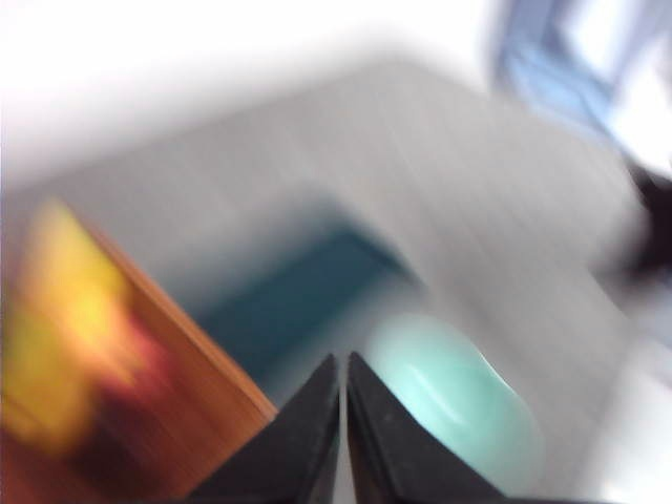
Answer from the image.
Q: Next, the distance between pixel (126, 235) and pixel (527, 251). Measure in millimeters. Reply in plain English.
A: 540 mm
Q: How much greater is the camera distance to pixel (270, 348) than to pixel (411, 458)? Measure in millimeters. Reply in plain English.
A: Around 429 mm, I think.
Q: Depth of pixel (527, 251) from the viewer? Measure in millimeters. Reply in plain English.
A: Roughly 678 mm.
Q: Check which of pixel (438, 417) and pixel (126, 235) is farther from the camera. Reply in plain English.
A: Pixel (126, 235) is the farther one.
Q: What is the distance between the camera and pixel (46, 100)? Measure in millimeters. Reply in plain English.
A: 660 mm, roughly.
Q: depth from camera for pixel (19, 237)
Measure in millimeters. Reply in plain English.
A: 578 mm.
